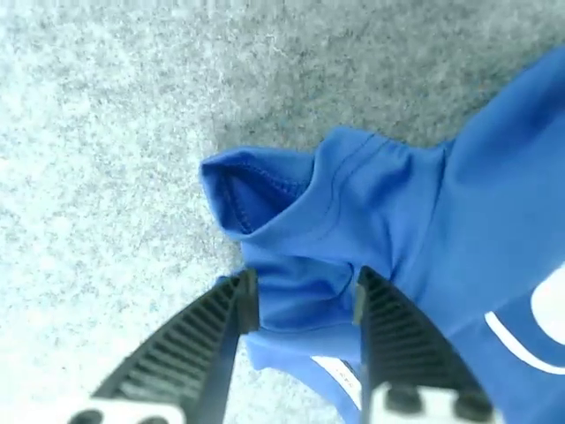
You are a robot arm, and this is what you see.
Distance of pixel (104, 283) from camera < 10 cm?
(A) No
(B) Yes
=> (A)
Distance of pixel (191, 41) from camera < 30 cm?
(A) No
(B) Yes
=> (B)
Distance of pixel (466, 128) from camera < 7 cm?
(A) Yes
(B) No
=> (B)
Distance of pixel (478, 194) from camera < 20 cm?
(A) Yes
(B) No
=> (A)
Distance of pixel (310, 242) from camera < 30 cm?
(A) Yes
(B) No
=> (A)
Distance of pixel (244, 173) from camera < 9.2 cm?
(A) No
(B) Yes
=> (A)
